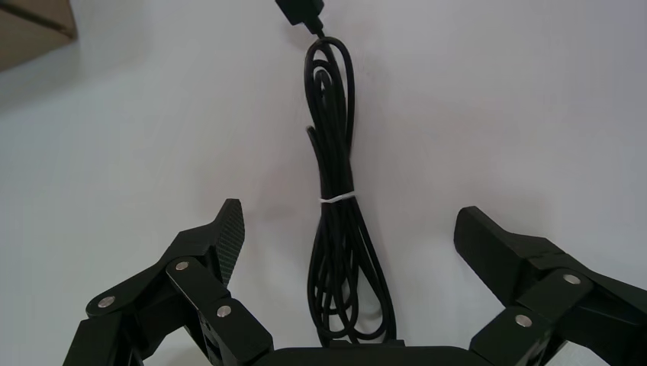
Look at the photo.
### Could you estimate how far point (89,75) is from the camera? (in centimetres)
18.8 centimetres

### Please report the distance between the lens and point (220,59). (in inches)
6.7 inches

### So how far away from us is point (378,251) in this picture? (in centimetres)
16.2 centimetres

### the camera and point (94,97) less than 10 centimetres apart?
no

